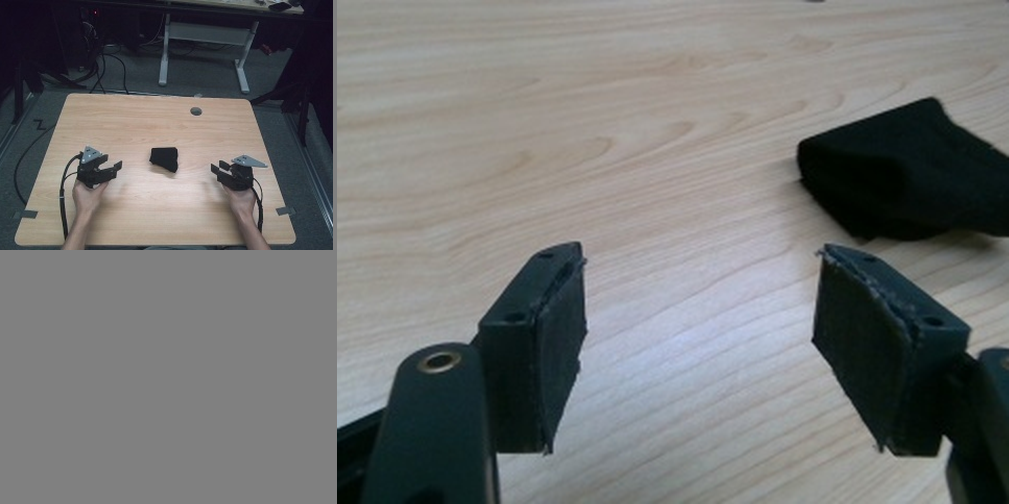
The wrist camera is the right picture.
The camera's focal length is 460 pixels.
direct distance the cloth at (936, 173)–the surface at (392, 149) (centimeters): 23.8
the cloth at (936, 173) camera depth (centimeters): 19.2
camera range to the surface at (476, 301) (centimeters): 16.4
Euclidean the surface at (747, 144)–the surface at (484, 372) (centimeters): 21.2
the surface at (499, 49) z distance from camera (centimeters): 27.1
